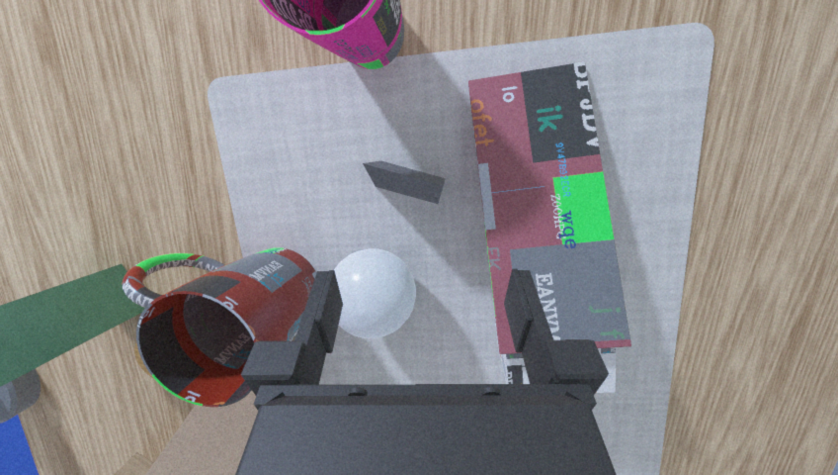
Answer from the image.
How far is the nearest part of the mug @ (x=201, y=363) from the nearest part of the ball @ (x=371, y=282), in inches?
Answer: 0.7
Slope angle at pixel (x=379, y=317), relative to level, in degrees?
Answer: 23
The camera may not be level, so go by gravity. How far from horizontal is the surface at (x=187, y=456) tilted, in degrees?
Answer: 51
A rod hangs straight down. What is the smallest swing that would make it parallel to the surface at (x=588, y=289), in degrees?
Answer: 69
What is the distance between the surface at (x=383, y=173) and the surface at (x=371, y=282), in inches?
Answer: 2.7
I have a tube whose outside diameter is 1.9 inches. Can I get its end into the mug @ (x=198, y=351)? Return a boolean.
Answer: true
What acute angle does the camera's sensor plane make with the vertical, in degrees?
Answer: 74
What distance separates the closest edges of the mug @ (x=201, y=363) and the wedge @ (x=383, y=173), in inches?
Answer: 3.3
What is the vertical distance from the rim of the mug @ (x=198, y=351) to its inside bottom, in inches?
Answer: 3.7
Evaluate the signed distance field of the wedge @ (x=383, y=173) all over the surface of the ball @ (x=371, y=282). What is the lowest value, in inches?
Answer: 1.8
